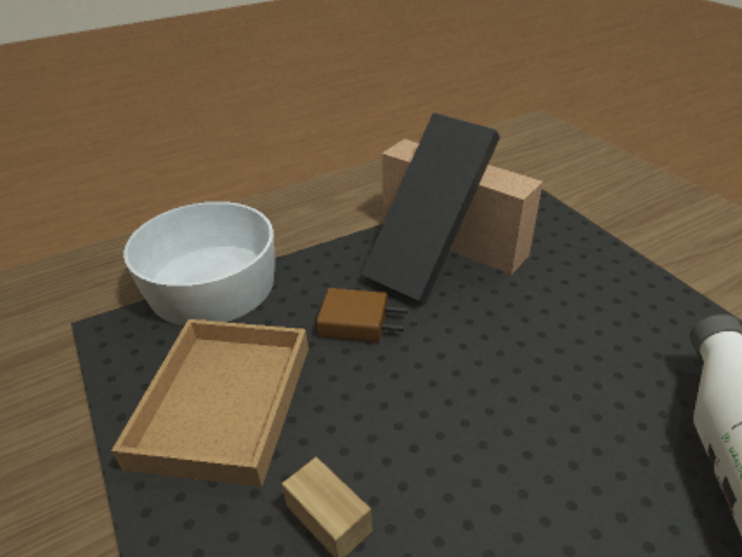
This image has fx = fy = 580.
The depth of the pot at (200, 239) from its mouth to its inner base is 0.040 metres.
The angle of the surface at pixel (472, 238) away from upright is 0°.
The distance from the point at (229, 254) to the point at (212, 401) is 0.160 metres.
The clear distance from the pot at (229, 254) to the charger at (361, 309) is 0.048 metres.
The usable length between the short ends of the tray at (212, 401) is 0.103 metres.
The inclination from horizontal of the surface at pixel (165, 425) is 0°.
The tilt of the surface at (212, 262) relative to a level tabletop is 0°.
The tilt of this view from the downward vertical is 51°.
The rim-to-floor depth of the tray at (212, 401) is 0.016 metres.
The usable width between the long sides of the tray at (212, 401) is 0.077 metres.
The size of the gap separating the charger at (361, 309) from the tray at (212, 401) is 0.012 metres.
